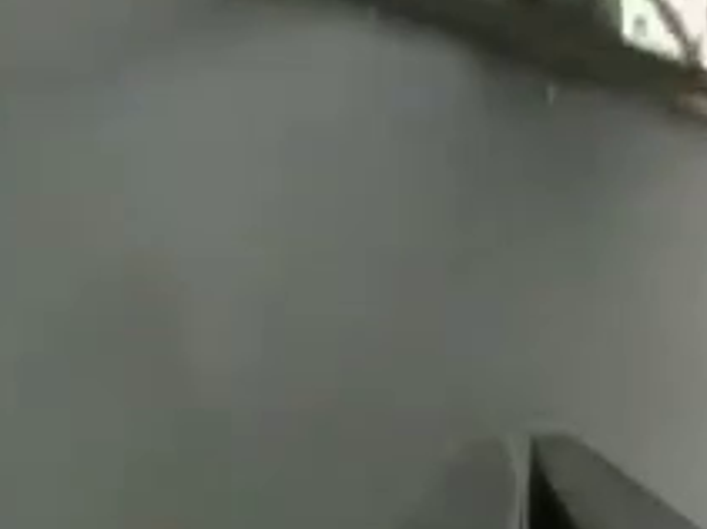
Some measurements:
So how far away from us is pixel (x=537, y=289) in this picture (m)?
approx. 0.447 m
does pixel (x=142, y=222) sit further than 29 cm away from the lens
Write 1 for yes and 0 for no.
1
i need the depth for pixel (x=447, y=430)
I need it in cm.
approx. 38.8 cm
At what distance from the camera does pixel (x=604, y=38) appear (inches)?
approx. 22.0 in
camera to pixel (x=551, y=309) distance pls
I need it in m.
approx. 0.441 m
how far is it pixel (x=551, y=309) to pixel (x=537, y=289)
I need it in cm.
approx. 1.1 cm
